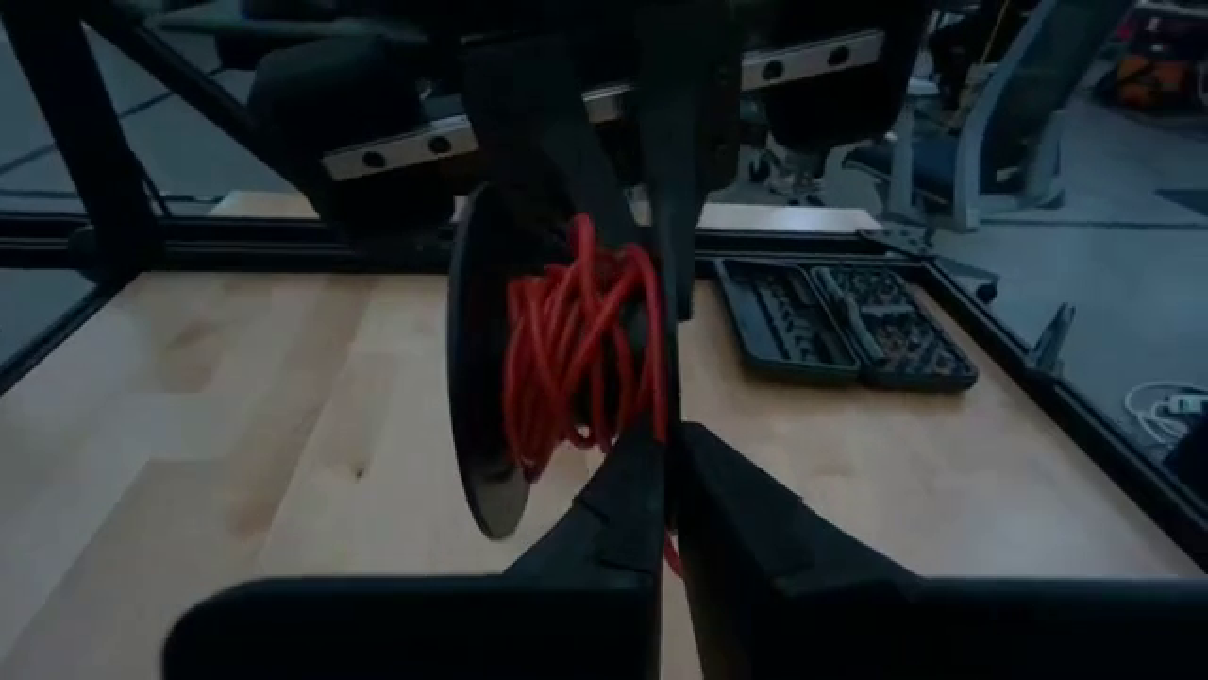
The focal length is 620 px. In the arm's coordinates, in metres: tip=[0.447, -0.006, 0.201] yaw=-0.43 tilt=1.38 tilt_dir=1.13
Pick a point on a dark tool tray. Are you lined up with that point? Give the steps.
Dark tool tray: at (912, 357)
Where the gripper would land, going straight down: (670, 447)
Error right in the image ≈ 0.229 m
Error up in the image ≈ 0.309 m
Image right, in the arm's axes = (cos(yaw), sin(yaw)) = (cos(-0.43), sin(-0.43)) = (0.909, -0.417)
Image up, in the arm's axes = (-sin(yaw), cos(yaw)) = (0.417, 0.909)
Move = error right * image right + error up * image up = 0.229 * (0.909, -0.417) + 0.309 * (0.417, 0.909) = (0.337, 0.185) m
Target = tip + move = (0.447, -0.006) + (0.337, 0.185) = (0.784, 0.179) m
Distance to move = sqrt(0.337^2 + 0.185^2) = 0.384 m
Lined up (within 0.02 m)? 0.384 >= 0.02, so no
